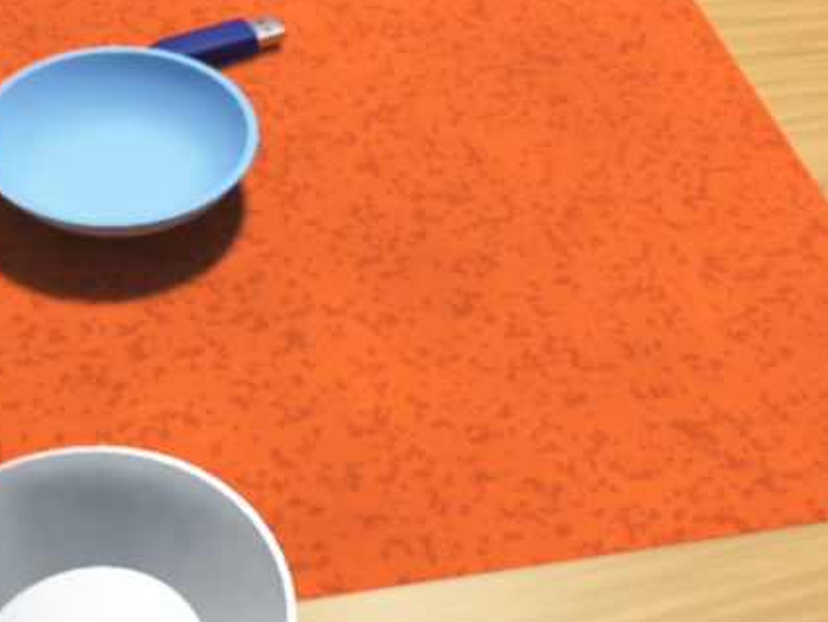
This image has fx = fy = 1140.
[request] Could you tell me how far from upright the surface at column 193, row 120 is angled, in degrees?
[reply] 48 deg
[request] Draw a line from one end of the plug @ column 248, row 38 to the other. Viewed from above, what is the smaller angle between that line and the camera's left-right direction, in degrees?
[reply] 34 deg
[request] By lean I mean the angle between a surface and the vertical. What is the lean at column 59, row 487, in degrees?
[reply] 35 deg
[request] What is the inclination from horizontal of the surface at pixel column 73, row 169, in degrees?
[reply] 0 deg
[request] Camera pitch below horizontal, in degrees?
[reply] 47 deg
